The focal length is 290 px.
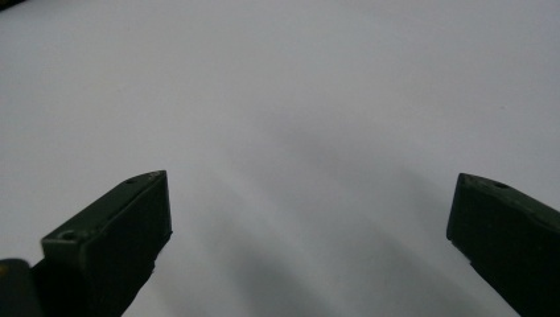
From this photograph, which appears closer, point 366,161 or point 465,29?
point 366,161

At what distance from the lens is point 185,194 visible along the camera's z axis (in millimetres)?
138

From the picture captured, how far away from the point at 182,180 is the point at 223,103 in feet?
0.172

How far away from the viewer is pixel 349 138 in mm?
145

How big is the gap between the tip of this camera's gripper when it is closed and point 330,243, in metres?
0.029

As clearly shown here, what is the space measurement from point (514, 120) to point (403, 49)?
7.2cm

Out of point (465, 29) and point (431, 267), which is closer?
point (431, 267)

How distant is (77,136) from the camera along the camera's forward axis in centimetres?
16.8

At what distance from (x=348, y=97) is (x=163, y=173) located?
11.1 centimetres

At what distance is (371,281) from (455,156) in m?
0.071

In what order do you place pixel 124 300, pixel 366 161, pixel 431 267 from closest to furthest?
pixel 124 300 < pixel 431 267 < pixel 366 161

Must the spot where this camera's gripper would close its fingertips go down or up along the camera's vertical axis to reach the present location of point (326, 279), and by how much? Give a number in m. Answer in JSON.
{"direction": "down", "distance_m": 0.038}

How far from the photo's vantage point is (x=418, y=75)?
16.2 centimetres

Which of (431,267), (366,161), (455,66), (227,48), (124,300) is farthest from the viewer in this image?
(227,48)

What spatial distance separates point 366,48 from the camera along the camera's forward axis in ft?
0.590

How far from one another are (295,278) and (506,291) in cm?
6.6

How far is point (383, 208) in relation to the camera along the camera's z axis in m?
0.122

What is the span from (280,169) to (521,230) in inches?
3.64

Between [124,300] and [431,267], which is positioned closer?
[124,300]

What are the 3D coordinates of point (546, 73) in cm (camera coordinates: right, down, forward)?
(14.2, -4.6, 15.2)

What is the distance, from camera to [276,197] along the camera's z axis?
13.1cm

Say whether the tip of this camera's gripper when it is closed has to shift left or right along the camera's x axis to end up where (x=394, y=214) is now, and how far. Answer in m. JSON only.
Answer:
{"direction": "right", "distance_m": 0.040}

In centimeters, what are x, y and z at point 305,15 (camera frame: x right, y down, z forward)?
(2.0, -10.5, 20.8)

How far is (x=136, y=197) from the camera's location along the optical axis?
7.2 centimetres

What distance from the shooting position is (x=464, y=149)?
0.133 metres

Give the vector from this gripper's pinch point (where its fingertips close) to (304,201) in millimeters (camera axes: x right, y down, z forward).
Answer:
(2, 11, 16)

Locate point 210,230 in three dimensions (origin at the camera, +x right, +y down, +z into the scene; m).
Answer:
(-0.030, 0.031, 0.127)
